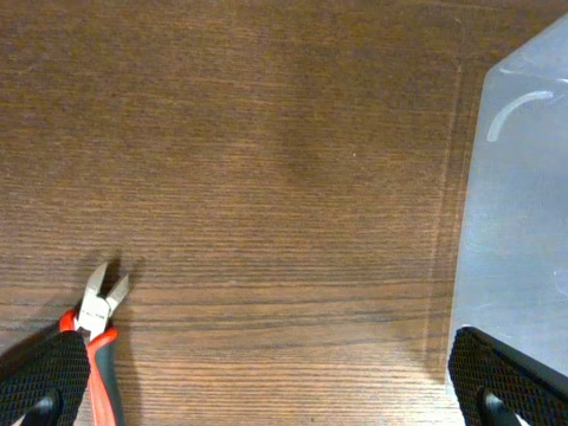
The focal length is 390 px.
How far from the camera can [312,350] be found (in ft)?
0.597

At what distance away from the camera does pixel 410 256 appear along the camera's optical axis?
0.615 feet

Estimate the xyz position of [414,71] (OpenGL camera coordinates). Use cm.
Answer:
(6.4, 6.9, -19.0)

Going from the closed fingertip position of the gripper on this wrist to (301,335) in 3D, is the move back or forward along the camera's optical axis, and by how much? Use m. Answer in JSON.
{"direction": "forward", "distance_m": 0.087}

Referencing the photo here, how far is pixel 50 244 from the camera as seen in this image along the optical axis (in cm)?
17.2

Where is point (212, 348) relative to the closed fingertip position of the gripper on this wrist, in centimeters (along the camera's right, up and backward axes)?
(-3.0, -2.9, -8.3)

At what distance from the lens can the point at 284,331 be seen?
7.13 inches

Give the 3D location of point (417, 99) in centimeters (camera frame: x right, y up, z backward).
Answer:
(6.5, 5.5, -18.9)

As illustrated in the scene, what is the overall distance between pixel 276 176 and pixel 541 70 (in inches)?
5.70

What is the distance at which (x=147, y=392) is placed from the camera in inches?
6.86

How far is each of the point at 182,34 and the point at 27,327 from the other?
0.153 m

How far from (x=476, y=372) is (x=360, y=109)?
0.132 m

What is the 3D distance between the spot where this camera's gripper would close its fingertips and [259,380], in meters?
0.096

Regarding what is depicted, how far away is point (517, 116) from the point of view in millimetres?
194

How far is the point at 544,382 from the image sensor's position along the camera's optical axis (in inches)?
2.62

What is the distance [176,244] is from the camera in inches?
6.97

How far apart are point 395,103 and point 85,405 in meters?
0.202

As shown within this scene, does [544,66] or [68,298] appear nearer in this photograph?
[68,298]

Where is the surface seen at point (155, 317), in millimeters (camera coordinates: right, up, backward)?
(-59, -48, -175)

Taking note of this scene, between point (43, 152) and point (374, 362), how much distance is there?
18.4 centimetres

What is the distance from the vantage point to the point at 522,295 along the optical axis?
0.193 meters

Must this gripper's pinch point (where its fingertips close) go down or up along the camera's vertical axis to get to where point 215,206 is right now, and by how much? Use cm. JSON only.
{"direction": "up", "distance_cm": 3.7}

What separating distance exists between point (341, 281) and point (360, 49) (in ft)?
0.369
